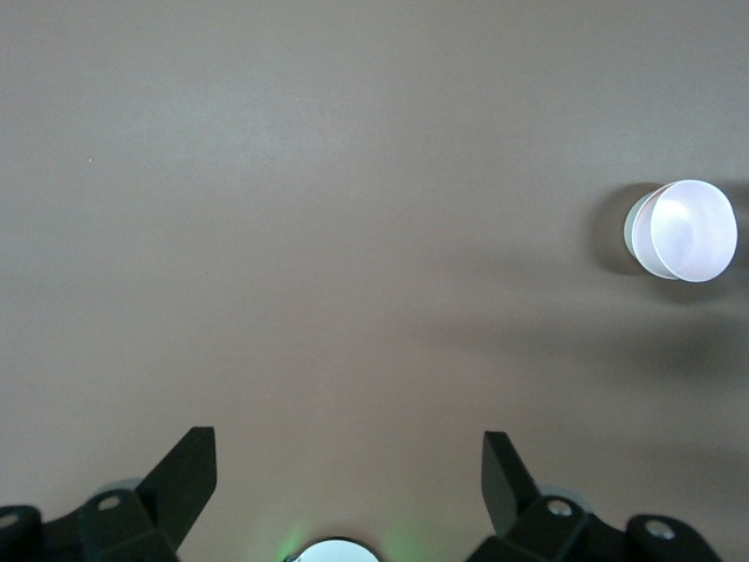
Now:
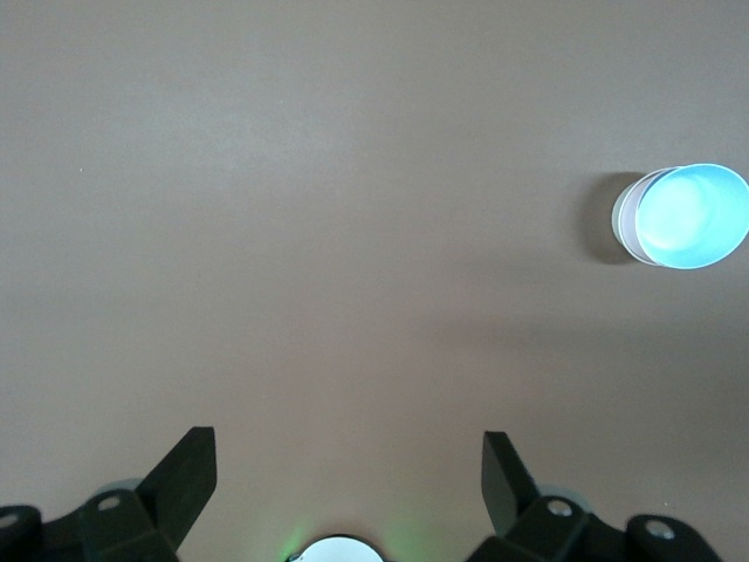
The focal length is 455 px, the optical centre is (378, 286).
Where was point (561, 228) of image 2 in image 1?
[573, 237]
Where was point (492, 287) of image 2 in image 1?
[501, 293]
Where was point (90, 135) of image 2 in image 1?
[101, 125]
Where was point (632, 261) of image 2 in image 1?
[641, 272]
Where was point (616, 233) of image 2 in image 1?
[627, 244]
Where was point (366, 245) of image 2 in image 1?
[377, 247]
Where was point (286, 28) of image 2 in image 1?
[304, 25]
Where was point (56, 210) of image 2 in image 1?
[63, 200]
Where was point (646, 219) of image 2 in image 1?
[657, 231]
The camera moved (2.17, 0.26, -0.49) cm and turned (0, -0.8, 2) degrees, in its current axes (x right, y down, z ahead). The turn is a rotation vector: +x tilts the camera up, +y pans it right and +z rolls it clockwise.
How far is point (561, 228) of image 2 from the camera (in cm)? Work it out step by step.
In image 1: (573, 237)
Lens distortion: small
Without the rotation = (573, 237) rotated by (0, 0.8, -2) degrees = (579, 230)
Shift in x = 579 - 561 = 18 px
Pixels from centre = 579 - 378 = 201 px
Depth = (focal length * move right - pixels from centre * move ahead) / shift = (455 * 2.17 - 201 * (-0.49)) / 18 = (987.35 - (-98.49)) / 18 = 1085.84 / 18 = 60.3 cm
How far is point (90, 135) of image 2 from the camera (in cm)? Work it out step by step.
In image 1: (101, 125)
Lens distortion: small
Without the rotation = (101, 125) rotated by (0, 0.8, -2) degrees = (104, 136)
Shift in x = 104 - 90 = 14 px
Pixels from centre = 104 - 378 = -274 px
Depth = (focal length * move right - pixels from centre * move ahead) / shift = (455 * 2.17 - (-274) * (-0.49)) / 14 = (987.35 - 134.26) / 14 = 853.09 / 14 = 60.9 cm
